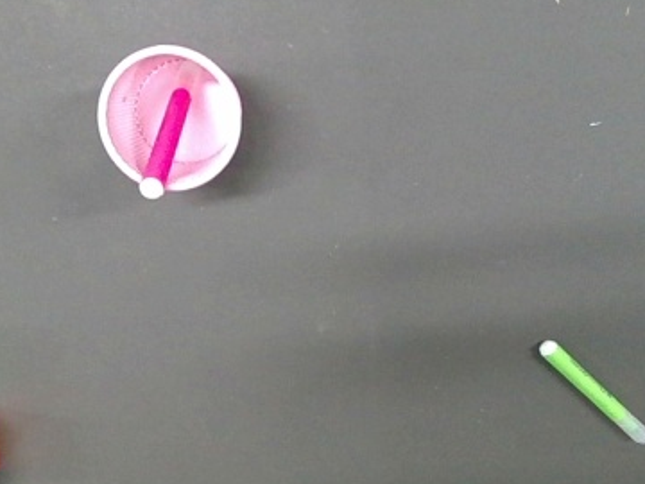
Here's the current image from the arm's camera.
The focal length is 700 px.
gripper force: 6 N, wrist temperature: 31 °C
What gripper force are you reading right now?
My gripper force reads 6 N.
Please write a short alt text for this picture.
A pink marker in a white cup and a green marker lying on a grey surface, seen from above.
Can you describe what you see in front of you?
I'm looking down at a plain dark grey surface. A white cup with a pinkish inside stands at the upper left with a bright pink marker in it, and a green marker lies at the lower right. A blurry reddish patch shows at the left edge, but I can't tell what it is.
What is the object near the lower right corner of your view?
It's a green marker with a white end.
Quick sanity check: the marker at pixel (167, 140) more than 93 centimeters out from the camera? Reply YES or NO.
NO
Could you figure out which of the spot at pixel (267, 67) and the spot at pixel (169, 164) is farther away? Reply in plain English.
Of the pair the spot at pixel (267, 67) and the spot at pixel (169, 164), the one farther out is the spot at pixel (267, 67).
